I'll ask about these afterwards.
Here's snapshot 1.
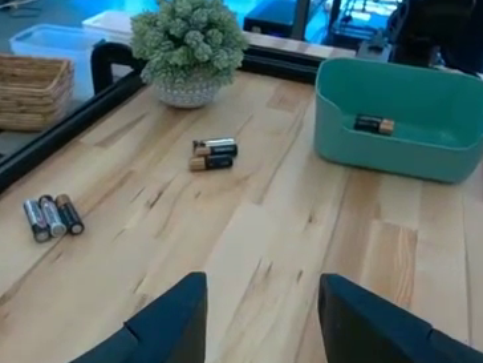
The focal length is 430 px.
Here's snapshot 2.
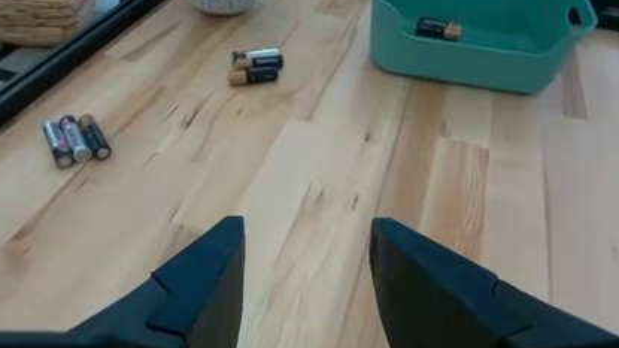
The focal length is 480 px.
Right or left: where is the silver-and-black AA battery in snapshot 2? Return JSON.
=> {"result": "left"}
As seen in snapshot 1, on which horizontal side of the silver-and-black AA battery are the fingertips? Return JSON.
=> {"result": "right"}
